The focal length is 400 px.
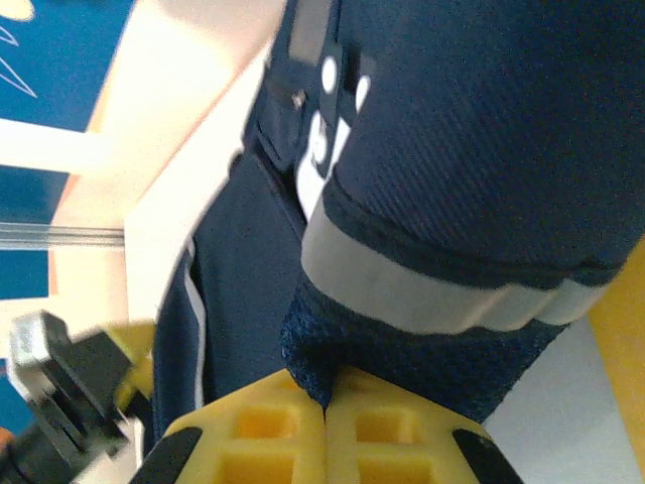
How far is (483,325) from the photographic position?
0.263 ft

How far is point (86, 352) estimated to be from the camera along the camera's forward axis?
10.58 inches

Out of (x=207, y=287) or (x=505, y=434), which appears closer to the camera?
(x=505, y=434)

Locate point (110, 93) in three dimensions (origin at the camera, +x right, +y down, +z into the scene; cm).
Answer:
(-24.8, -17.6, 46.4)

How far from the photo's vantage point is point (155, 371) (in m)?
0.371

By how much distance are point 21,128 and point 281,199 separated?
1.428 ft

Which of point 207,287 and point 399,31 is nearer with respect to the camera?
point 399,31

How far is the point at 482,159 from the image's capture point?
6.3 cm

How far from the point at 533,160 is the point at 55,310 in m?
0.930

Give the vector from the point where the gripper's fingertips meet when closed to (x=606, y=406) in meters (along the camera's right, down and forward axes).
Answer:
(0.131, 0.042, 0.087)

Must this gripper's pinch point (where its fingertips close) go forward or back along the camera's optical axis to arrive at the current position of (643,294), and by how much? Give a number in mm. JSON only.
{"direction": "forward", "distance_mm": 76}

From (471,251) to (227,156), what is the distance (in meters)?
0.443

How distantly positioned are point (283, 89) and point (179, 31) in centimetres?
20.2

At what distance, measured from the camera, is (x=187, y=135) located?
1.886ft

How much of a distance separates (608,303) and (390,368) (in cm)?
15.1

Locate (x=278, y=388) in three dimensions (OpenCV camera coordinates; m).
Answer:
(-0.008, 0.029, 0.077)

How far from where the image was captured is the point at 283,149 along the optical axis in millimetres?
272

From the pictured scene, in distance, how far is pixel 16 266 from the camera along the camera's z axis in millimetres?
769

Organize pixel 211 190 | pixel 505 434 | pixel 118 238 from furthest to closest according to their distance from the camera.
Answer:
pixel 118 238 → pixel 211 190 → pixel 505 434

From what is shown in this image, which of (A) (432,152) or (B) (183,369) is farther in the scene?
(B) (183,369)

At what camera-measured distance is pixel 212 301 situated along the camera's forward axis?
1.161ft

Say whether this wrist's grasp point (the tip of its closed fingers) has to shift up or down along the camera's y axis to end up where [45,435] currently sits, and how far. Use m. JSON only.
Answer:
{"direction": "down", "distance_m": 0.107}

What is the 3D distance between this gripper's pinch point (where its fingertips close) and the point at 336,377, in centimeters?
1.4

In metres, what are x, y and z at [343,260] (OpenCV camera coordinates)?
(0.004, 0.003, 0.074)

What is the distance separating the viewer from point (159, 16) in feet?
1.232

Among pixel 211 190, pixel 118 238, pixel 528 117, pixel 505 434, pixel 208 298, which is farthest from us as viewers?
pixel 118 238

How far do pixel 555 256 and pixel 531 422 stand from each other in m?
0.175
